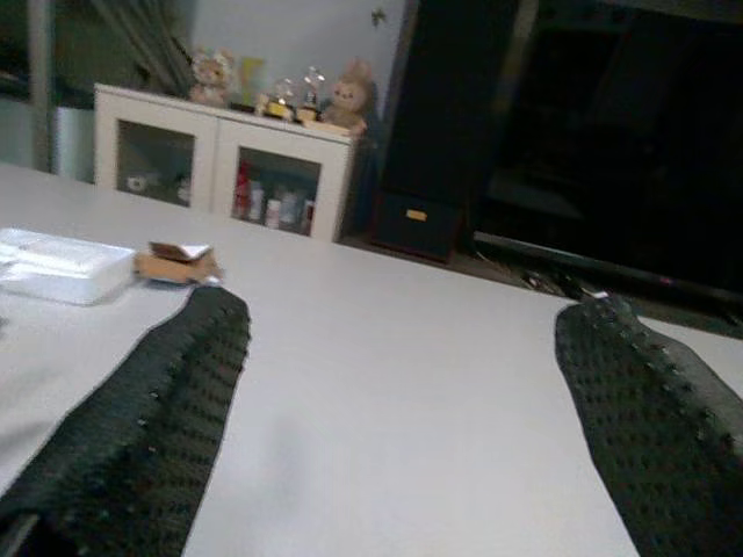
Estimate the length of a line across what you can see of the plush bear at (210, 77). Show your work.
Physical size ≈ 11.0 cm
Opposite edges: (194, 76), (230, 79)
Size in the image = √((230 - 194)² + (79 - 76)²) = 36 px
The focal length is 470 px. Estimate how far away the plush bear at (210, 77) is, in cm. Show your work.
Depth = focal length · physical size / size in the image = 470 · 11.0 / 36 = 143.6 cm
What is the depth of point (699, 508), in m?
0.063
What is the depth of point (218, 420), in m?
0.083
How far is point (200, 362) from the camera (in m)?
0.075
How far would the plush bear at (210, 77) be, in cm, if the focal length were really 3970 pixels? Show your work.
Depth = focal length · physical size / size in the image = 3970 · 11.0 / 36 = 1213.1 cm
